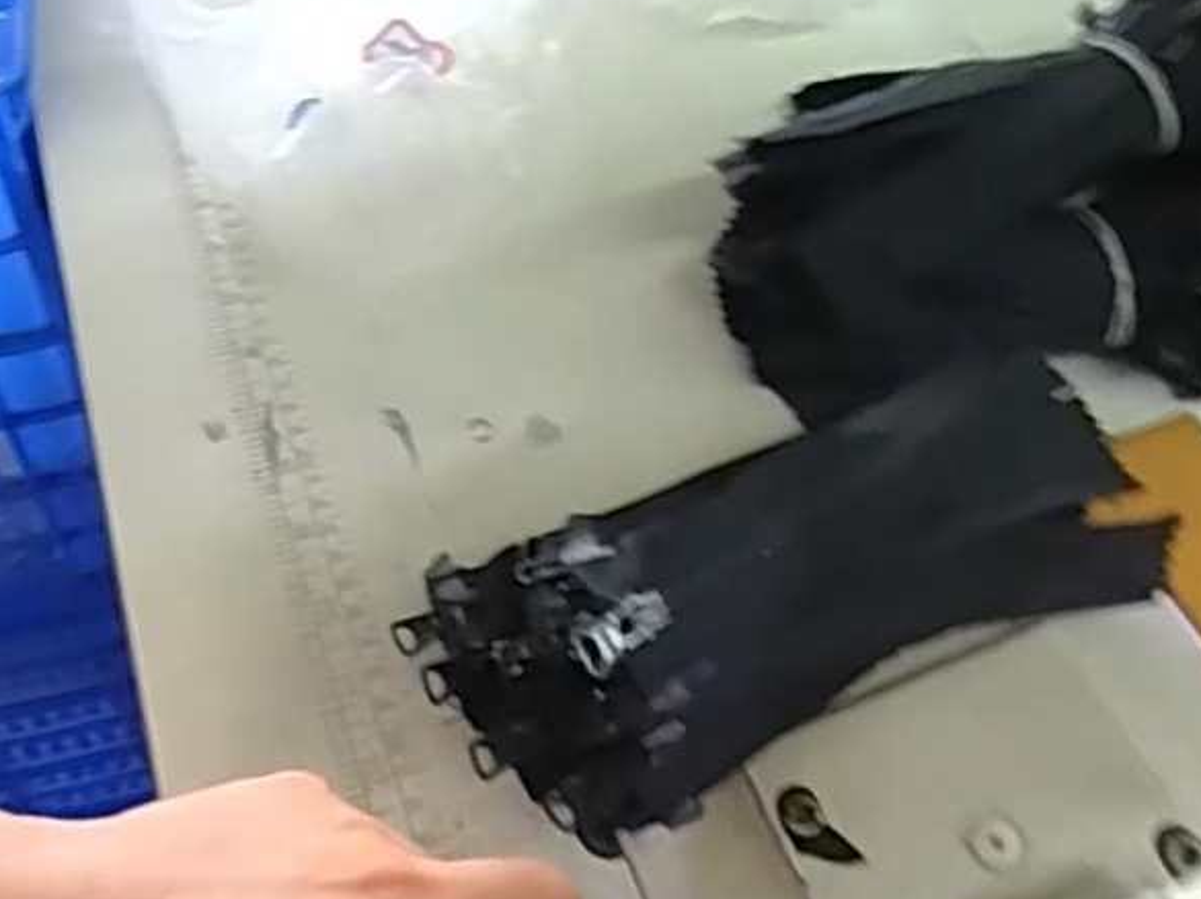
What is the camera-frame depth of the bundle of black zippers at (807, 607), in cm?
34.0
